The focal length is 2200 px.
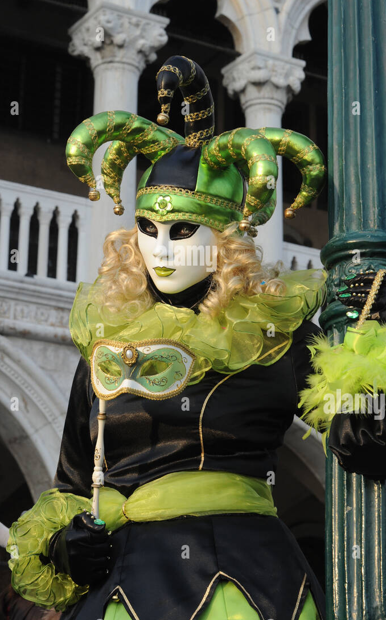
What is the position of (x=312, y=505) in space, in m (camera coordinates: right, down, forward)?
(1.08, 1.76, 19.82)

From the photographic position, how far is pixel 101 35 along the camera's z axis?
14541 millimetres

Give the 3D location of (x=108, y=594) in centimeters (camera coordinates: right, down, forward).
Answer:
(-17, 56, 430)

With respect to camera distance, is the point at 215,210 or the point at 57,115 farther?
the point at 57,115

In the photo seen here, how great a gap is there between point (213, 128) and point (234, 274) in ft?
1.47

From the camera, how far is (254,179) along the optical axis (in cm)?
451

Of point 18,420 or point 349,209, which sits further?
point 18,420

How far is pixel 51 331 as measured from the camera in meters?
13.4

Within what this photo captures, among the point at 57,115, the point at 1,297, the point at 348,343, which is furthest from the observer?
the point at 57,115

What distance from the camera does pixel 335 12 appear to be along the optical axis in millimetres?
4658

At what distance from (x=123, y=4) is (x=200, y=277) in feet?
33.0

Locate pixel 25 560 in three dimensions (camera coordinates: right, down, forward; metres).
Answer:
(-0.35, 0.53, 4.63)

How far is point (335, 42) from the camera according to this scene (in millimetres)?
4629

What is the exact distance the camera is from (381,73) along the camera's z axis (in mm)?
4467

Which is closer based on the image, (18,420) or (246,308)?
(246,308)

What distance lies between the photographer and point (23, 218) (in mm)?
13885

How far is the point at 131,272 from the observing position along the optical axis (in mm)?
5031

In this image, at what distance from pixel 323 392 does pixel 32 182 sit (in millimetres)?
14571

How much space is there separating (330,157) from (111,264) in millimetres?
832

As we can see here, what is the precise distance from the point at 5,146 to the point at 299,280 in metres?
13.9

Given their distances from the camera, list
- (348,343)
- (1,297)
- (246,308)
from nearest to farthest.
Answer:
(348,343)
(246,308)
(1,297)

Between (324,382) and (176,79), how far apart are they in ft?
3.31

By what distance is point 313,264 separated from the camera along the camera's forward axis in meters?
15.6
